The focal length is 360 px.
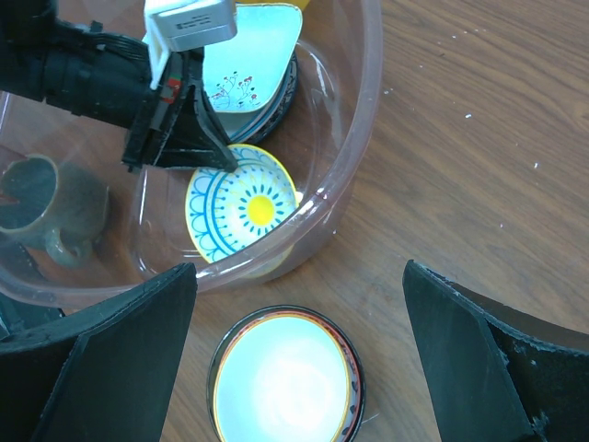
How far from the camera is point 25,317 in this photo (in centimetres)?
43.0

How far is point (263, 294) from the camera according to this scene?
0.380 metres

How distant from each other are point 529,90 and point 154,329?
442mm

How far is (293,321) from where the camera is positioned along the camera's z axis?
29.3 cm

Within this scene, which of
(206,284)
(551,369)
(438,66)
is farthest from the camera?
(438,66)

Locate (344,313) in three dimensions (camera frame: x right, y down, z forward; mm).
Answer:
(42, 86, 357)

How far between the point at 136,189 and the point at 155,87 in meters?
0.242

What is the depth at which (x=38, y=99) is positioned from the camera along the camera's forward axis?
9.52 inches

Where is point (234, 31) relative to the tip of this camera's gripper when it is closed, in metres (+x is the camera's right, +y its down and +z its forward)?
(-0.040, -0.138, 0.073)

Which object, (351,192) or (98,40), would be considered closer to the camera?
(98,40)

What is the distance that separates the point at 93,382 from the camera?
7.7cm

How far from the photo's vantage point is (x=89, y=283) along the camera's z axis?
1.348 ft

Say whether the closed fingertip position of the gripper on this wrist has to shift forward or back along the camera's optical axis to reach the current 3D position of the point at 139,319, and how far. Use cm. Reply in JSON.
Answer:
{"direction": "back", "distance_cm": 5.1}

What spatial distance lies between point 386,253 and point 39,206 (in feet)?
1.181

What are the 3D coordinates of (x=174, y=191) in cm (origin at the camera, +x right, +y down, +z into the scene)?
(-15.6, -4.2, 44.1)

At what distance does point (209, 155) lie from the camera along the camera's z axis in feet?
1.054

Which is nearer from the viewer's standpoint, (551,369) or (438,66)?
(551,369)

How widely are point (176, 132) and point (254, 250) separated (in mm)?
134

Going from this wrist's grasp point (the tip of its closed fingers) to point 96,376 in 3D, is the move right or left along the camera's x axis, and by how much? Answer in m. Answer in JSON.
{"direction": "left", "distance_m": 0.043}

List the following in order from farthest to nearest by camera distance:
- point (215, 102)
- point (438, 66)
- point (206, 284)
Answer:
1. point (438, 66)
2. point (215, 102)
3. point (206, 284)

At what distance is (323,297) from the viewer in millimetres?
366

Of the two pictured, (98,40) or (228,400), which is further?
(228,400)

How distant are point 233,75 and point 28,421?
0.387 meters

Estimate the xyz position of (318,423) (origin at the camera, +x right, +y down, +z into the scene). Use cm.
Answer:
(1.3, 14.5, 26.5)

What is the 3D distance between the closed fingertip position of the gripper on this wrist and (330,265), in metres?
0.229

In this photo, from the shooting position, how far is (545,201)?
1.150ft

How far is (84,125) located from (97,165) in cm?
7.4
